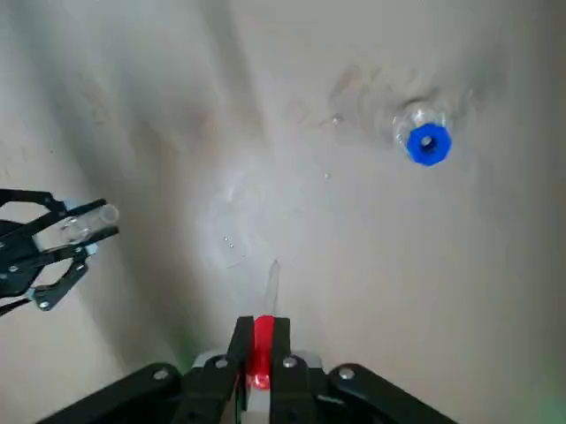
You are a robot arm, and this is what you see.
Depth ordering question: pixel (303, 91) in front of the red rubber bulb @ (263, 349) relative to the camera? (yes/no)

no

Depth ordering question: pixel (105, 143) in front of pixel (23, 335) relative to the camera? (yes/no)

yes

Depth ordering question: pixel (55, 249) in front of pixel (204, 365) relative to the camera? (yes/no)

no

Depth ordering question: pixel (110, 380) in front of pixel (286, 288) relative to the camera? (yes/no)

no

